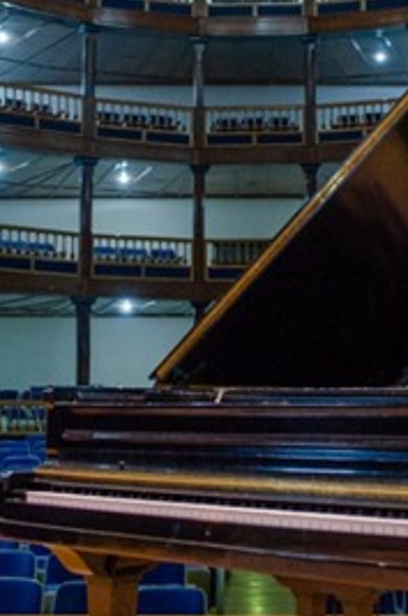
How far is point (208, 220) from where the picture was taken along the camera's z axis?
827 inches

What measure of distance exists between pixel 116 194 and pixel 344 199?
18.2m

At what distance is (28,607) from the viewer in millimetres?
5126

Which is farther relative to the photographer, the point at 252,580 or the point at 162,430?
the point at 252,580

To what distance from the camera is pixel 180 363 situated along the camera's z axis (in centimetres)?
326

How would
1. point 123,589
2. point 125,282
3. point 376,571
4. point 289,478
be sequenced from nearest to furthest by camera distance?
point 376,571 < point 289,478 < point 123,589 < point 125,282

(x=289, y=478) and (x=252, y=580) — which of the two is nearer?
(x=289, y=478)

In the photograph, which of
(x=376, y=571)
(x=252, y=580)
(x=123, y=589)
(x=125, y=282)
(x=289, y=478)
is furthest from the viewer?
(x=125, y=282)

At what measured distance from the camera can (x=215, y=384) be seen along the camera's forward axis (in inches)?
137

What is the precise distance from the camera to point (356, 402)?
254cm

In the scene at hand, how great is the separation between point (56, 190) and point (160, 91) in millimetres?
3180

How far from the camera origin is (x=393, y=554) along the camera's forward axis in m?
2.16

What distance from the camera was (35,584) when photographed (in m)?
5.20

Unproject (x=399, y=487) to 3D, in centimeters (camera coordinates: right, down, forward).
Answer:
(46, 42, 232)

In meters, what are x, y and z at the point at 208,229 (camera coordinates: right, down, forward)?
(0.11, -1.69, 21.00)

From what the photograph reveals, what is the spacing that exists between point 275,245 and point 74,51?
60.6 feet

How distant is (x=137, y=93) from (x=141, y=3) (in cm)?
339

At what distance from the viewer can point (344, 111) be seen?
20059 millimetres

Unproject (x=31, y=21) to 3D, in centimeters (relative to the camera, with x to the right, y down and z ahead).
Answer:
(-342, -569, 1951)

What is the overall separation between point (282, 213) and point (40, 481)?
17.9 metres

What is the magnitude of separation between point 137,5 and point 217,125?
107 inches

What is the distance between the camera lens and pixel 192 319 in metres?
20.1

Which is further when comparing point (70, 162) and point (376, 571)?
point (70, 162)
